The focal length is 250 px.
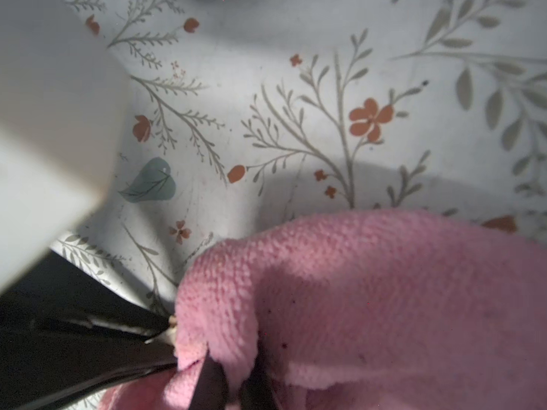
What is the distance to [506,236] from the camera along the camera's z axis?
3.15 inches

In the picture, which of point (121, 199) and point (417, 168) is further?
point (121, 199)

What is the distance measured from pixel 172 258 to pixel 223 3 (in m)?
0.104

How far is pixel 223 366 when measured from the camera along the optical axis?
0.071m

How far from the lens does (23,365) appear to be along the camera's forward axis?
56 millimetres

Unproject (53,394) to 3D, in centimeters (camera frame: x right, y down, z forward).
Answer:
(-6.0, 4.9, 6.1)

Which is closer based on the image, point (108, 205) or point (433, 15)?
point (433, 15)

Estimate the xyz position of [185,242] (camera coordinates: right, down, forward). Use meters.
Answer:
(-0.041, 0.016, 0.112)

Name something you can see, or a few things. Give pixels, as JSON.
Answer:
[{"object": "pink cloth", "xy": [393, 294]}]

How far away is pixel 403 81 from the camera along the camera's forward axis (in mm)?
87

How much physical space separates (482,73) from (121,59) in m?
0.139

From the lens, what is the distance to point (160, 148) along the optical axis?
11.0 centimetres

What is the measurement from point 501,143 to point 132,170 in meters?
0.138

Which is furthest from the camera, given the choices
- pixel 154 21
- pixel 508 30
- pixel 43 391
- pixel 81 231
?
pixel 81 231

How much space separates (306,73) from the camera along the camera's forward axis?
93 millimetres

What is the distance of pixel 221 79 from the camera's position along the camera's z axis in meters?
0.101

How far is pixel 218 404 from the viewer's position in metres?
0.061

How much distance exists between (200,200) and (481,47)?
10.3 centimetres
